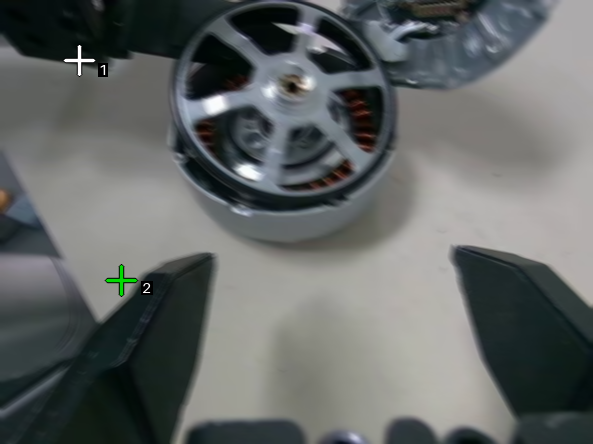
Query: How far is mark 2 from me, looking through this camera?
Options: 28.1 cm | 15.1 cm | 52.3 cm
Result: 15.1 cm
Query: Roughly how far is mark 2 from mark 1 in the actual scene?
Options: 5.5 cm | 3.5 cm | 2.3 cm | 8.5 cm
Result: 8.5 cm
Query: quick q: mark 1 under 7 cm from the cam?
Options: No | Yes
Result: No
